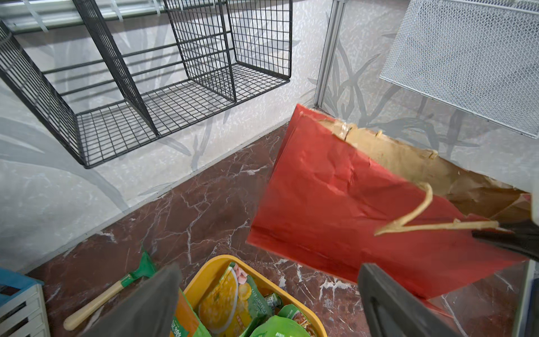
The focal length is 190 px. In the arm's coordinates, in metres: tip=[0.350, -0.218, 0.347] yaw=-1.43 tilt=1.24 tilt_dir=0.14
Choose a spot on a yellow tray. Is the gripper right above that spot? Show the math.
Yellow tray: at (208, 275)
Where the gripper would land: (265, 328)
Error right in the picture ≈ -0.109 m
Error up in the picture ≈ 0.083 m
Picture right, in the arm's axes = (cos(yaw), sin(yaw)) = (cos(-1.43), sin(-1.43)) = (0.140, -0.990)
Picture up, in the arm's axes = (-sin(yaw), cos(yaw)) = (0.990, 0.140)
Move = error right * picture right + error up * picture up = -0.109 * (0.140, -0.990) + 0.083 * (0.990, 0.140) = (0.067, 0.120) m
Goal = tip + move = (0.350, -0.218) + (0.067, 0.120) = (0.417, -0.098) m
Length of the move = sqrt(0.067^2 + 0.120^2) = 0.137 m
Lined up (within 0.02 m)? 0.137 >= 0.02, so no
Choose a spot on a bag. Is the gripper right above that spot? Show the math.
Bag: at (343, 190)
Where the gripper would land: (265, 328)
Error right in the picture ≈ 0.085 m
Error up in the picture ≈ 0.100 m
Picture right, in the arm's axes = (cos(yaw), sin(yaw)) = (cos(-1.43), sin(-1.43)) = (0.140, -0.990)
Picture up, in the arm's axes = (-sin(yaw), cos(yaw)) = (0.990, 0.140)
Move = error right * picture right + error up * picture up = 0.085 * (0.140, -0.990) + 0.100 * (0.990, 0.140) = (0.111, -0.070) m
Goal = tip + move = (0.350, -0.218) + (0.111, -0.070) = (0.461, -0.288) m
Length of the move = sqrt(0.111^2 + (-0.070)^2) = 0.131 m
Lined up (within 0.02 m)? 0.131 >= 0.02, so no
